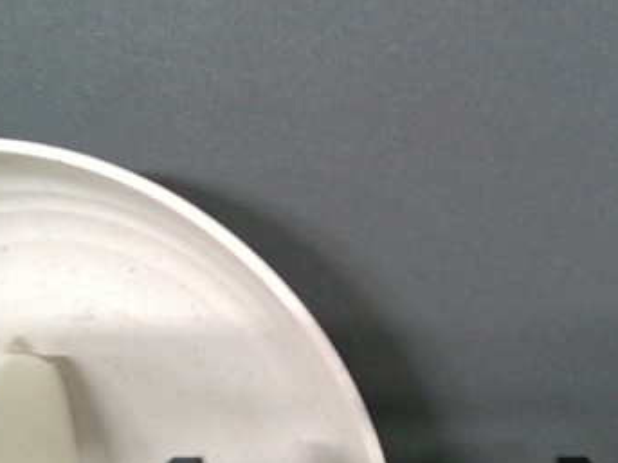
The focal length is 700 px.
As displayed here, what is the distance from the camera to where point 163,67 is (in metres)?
0.19

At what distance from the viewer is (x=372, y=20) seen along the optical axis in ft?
0.58

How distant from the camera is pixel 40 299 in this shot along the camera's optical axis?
200 mm

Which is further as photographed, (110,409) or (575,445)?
(110,409)

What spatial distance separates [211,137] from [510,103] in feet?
0.26

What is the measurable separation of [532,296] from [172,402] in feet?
0.33

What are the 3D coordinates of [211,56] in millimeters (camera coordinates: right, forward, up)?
(-25, 188, 46)

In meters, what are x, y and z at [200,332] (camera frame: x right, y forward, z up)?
(-0.027, 0.187, -0.026)

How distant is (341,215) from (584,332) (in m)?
0.07

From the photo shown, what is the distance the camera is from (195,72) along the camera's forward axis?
0.19m

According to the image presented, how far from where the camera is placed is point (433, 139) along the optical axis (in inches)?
6.92

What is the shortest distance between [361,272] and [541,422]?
62mm

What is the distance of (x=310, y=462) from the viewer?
0.597 ft

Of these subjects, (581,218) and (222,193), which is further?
(222,193)

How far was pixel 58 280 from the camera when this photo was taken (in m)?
0.20

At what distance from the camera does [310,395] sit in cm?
17.8

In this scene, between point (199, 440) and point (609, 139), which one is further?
point (199, 440)

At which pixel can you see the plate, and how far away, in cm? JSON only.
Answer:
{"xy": [190, 296], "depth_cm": 18.5}
